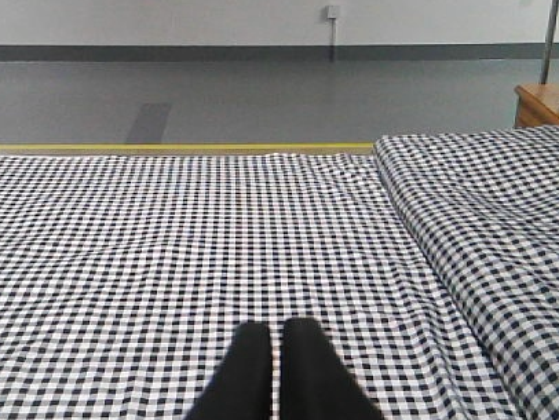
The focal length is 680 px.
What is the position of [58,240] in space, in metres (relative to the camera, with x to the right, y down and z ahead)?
(-0.382, 0.053, 1.181)

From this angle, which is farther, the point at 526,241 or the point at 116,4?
the point at 116,4

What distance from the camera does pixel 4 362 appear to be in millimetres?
866

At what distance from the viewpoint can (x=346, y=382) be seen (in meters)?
0.096

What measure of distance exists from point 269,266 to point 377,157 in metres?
0.494

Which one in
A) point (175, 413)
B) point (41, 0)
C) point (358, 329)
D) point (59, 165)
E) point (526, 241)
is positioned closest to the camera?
point (175, 413)

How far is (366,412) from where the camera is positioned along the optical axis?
88 mm

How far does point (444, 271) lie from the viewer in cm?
102.5

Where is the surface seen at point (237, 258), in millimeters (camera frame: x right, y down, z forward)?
(-69, 79, 1113)

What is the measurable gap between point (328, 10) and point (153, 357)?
14.024ft

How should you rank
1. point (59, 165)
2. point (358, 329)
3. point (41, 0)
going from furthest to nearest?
point (41, 0)
point (59, 165)
point (358, 329)

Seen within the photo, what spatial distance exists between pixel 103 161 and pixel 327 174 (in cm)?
50.8

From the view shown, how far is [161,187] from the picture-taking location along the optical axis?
4.582ft

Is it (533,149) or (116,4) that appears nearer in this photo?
(533,149)

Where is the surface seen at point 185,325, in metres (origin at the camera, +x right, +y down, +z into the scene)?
(-0.129, 0.159, 0.939)

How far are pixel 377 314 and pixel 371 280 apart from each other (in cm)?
9.5

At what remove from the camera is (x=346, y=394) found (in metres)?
0.092

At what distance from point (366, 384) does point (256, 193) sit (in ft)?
1.974

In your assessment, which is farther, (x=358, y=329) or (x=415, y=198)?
(x=415, y=198)

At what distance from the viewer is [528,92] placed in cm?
208.3

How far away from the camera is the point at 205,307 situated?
98.0cm

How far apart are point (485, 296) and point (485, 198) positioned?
0.329 metres

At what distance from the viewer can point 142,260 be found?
1109 mm
